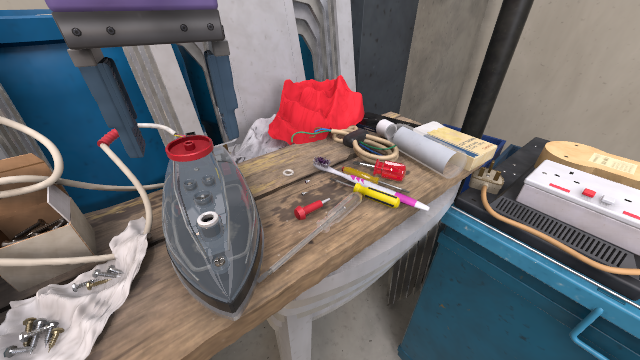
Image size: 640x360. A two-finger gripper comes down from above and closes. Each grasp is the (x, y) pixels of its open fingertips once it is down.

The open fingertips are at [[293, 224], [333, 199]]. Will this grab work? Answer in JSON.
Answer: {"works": true}

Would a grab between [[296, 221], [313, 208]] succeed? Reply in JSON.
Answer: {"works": false, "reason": "finger_hits_object"}

